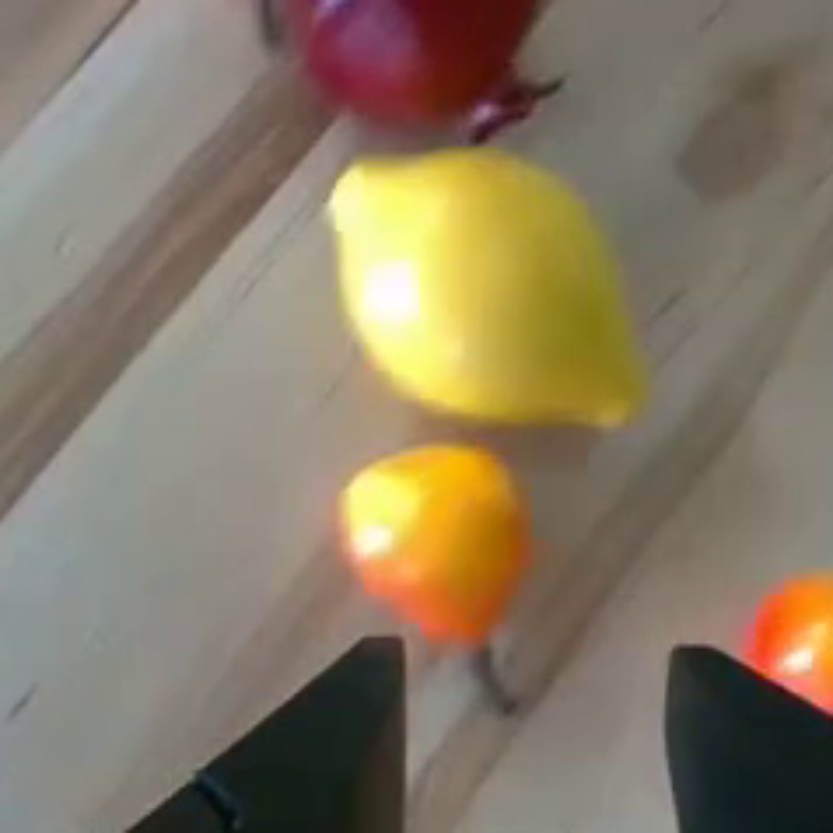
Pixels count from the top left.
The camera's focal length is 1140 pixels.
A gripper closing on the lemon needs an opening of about 4.8 cm.
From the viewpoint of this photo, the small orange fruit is 18.7 cm away.
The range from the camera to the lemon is 18.4 cm.
